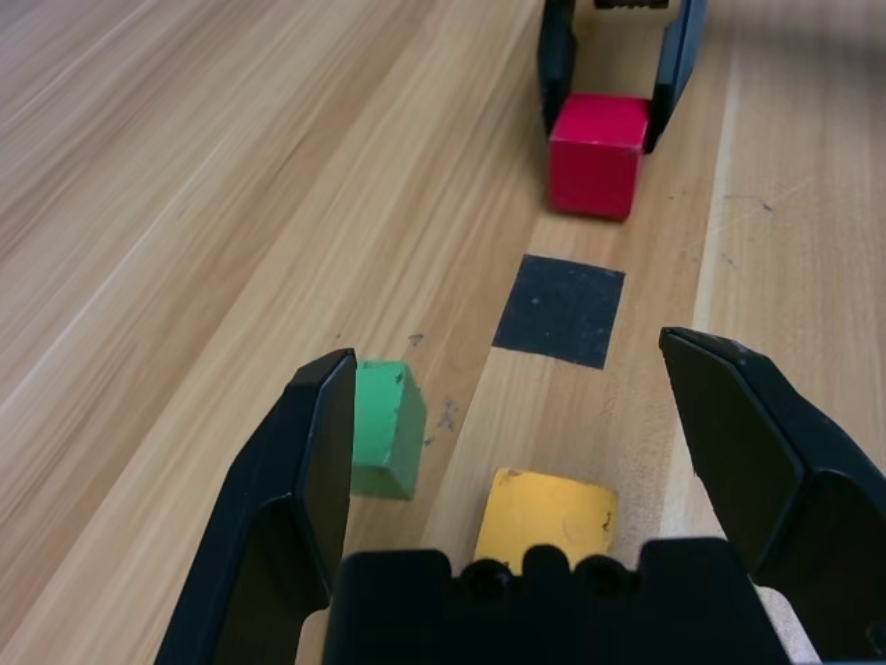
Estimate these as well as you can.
Tell me if the red block near <598, 135> is wider than 5.8 cm.
A: Yes B: No
B
Which sits further from the lens, the yellow block near <533, 509> or the red block near <598, 135>?
A: the red block B: the yellow block
A
